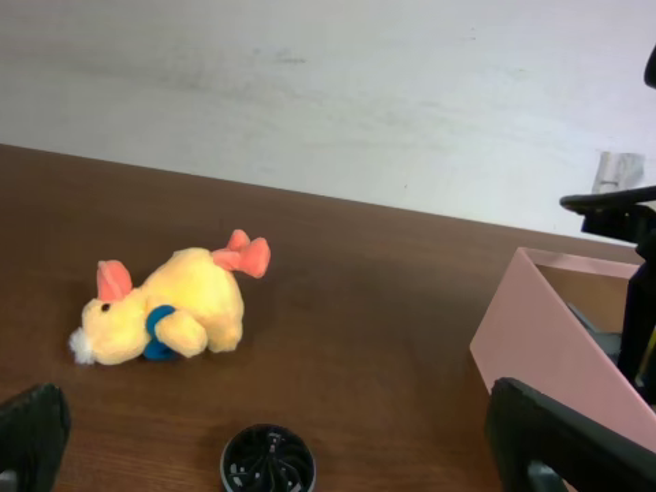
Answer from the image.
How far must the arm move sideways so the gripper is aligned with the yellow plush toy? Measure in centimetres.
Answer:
left: 8.0 cm
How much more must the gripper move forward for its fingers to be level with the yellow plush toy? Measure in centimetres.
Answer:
17.0 cm
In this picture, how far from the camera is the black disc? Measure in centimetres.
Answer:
23.1 cm
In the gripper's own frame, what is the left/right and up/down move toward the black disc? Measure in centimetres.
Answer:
left: 0.6 cm; down: 13.1 cm
